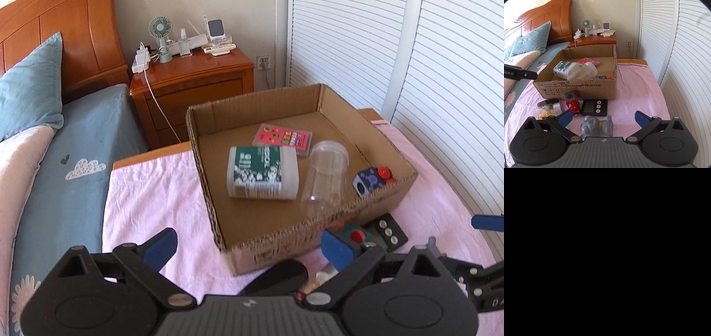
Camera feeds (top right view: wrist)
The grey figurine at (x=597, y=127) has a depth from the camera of 185 millimetres.
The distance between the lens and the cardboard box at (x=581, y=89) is 243 millimetres.
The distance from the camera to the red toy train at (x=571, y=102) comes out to 222 millimetres.
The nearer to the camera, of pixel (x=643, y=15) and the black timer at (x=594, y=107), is the black timer at (x=594, y=107).
